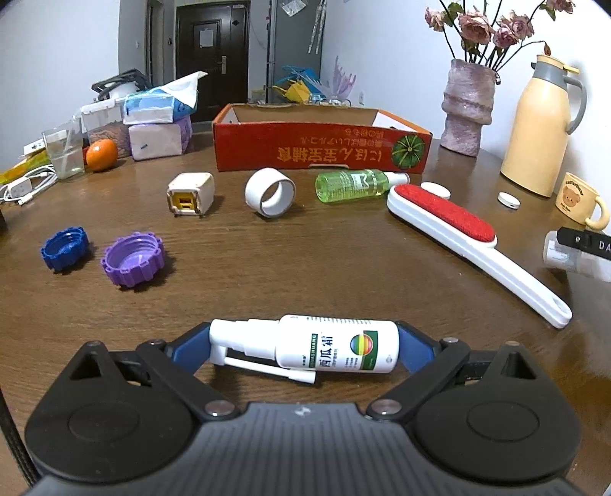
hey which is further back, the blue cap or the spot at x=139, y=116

spot at x=139, y=116

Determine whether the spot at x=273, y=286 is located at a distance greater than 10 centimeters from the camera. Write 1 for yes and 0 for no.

1

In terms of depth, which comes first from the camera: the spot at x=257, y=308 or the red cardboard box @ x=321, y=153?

spot at x=257, y=308

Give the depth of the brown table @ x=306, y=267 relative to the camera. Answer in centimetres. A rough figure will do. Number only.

23

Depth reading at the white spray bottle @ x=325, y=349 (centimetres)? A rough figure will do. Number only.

13

